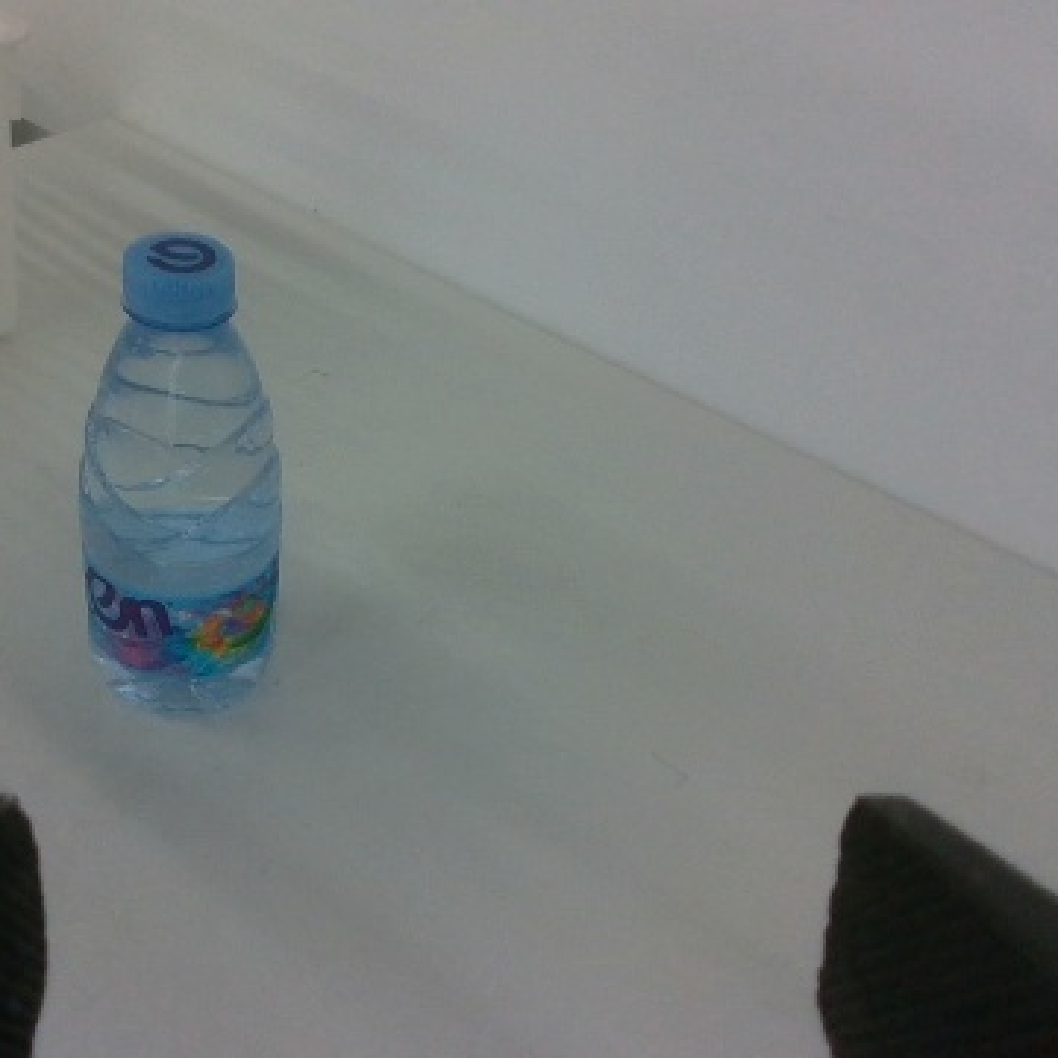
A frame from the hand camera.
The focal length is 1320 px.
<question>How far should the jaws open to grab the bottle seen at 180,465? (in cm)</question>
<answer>approx. 6.1 cm</answer>
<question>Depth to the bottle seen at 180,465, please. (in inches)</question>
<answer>approx. 15.5 in</answer>
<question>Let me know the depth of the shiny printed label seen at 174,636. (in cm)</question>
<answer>approx. 42.7 cm</answer>
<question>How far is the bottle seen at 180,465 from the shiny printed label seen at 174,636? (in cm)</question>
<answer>approx. 6.3 cm</answer>
